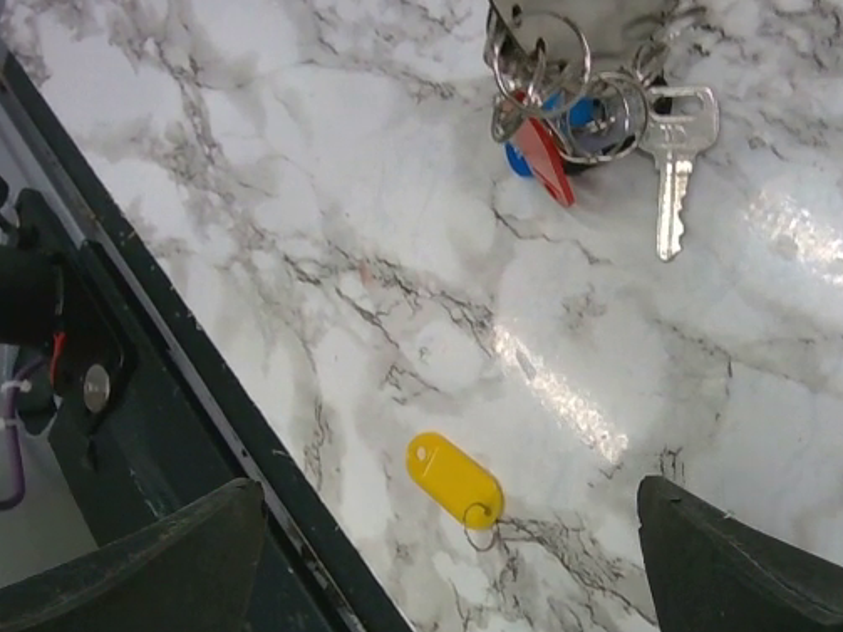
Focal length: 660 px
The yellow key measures 2.2cm across.
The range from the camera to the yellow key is 25.4cm.
